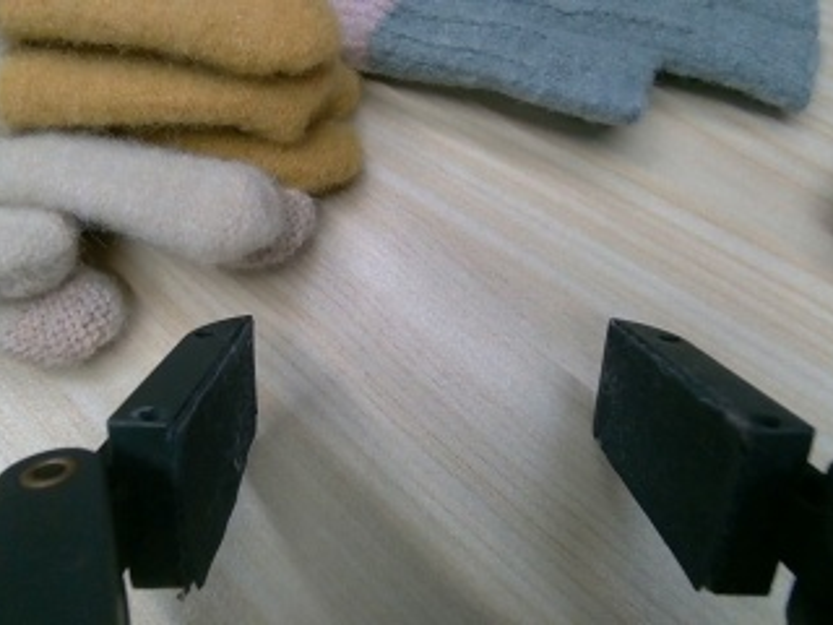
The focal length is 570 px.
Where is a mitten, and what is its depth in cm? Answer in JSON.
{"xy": [568, 55], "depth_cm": 13.1}
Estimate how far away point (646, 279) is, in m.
0.122
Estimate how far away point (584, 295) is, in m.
0.121
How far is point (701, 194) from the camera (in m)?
0.131
